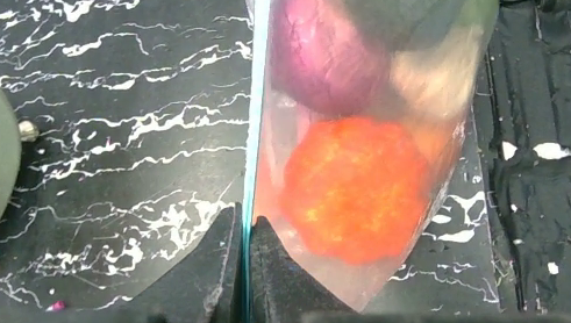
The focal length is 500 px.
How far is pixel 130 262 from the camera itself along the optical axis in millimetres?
475

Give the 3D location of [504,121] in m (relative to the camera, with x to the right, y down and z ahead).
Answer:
(0.175, -0.032, 0.416)

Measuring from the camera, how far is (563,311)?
14.65 inches

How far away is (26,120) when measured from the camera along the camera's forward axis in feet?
1.755

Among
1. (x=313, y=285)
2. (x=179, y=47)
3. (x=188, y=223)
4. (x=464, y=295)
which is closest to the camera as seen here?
(x=313, y=285)

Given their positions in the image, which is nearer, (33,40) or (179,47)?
(179,47)

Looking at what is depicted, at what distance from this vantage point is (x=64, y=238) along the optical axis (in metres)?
0.502

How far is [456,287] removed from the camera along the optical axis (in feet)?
1.288

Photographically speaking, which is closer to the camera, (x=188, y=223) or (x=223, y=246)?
(x=223, y=246)

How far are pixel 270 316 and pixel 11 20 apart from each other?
66.0cm

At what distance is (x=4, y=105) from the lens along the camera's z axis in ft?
1.565

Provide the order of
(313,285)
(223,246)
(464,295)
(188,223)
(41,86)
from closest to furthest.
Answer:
(313,285) < (223,246) < (464,295) < (188,223) < (41,86)

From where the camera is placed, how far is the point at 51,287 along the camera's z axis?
1.618 feet

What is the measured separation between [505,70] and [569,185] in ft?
0.344

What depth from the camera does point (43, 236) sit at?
0.511 meters

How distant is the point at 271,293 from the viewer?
0.086m

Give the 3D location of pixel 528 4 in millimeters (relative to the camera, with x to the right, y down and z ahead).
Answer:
(203, -132, 432)

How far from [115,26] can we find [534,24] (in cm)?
41.7

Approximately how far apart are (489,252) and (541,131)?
104mm

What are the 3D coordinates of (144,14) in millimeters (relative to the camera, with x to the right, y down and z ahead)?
(-156, -162, 545)

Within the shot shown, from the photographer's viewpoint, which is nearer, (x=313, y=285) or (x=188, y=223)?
(x=313, y=285)

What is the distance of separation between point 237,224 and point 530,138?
34.6 centimetres

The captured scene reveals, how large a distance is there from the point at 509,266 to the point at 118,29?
453 millimetres
